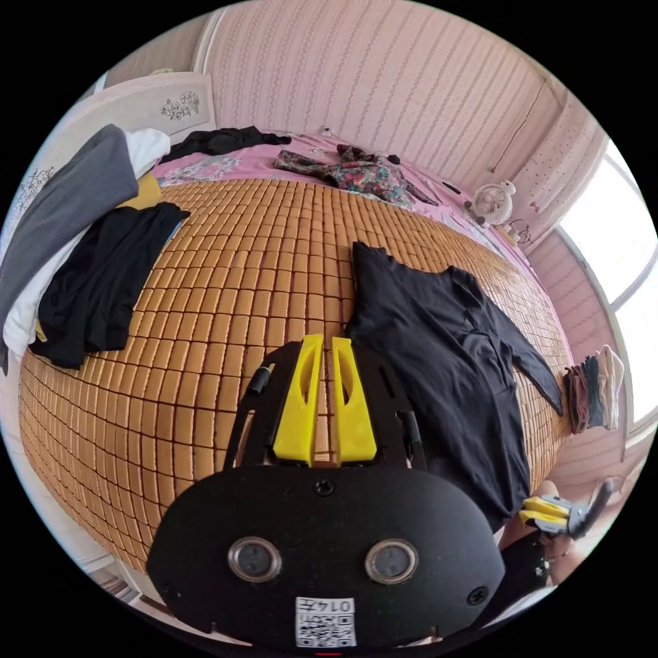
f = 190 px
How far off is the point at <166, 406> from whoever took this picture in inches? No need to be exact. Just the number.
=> 7
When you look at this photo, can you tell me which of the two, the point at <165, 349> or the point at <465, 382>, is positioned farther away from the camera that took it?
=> point at <465, 382>
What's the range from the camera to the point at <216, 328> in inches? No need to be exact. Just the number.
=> 9
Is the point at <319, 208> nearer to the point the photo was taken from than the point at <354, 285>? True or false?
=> False.
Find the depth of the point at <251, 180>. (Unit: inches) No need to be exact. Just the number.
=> 17
